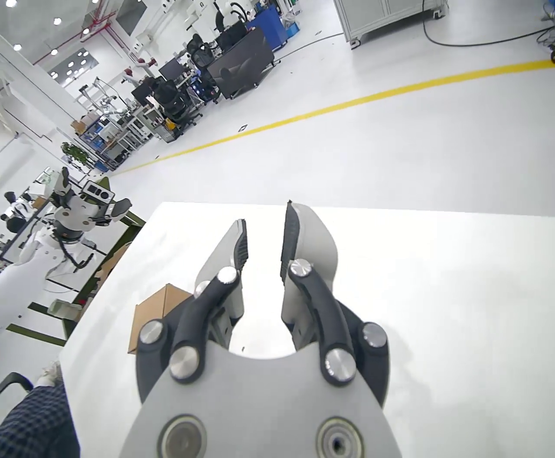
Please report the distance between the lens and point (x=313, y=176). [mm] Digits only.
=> 1339
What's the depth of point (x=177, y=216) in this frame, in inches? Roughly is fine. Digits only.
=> 25
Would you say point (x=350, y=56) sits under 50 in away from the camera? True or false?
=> False
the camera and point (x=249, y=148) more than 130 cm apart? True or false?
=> True
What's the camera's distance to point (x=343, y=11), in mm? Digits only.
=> 1864
